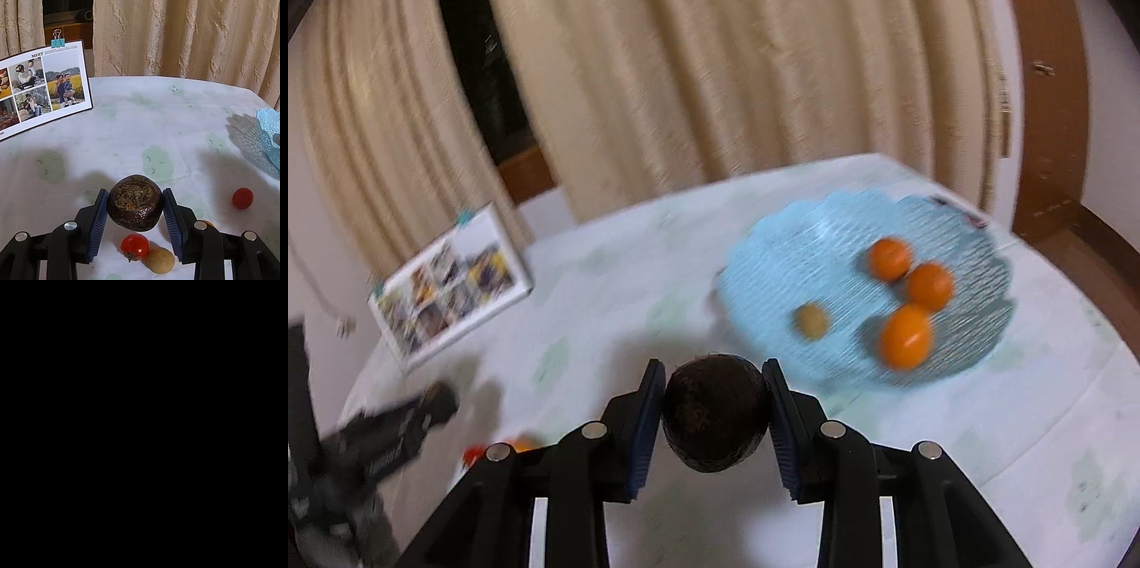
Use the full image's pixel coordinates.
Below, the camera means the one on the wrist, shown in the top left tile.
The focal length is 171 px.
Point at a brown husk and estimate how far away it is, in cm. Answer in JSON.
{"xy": [134, 202], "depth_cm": 10.3}
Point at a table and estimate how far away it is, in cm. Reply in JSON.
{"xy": [109, 138], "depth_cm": 27.0}
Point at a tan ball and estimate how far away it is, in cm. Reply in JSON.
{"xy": [161, 260], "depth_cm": 12.8}
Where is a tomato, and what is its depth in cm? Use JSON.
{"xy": [134, 247], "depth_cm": 13.5}
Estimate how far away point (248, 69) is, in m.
0.68
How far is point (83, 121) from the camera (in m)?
0.30
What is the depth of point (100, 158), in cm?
23.9
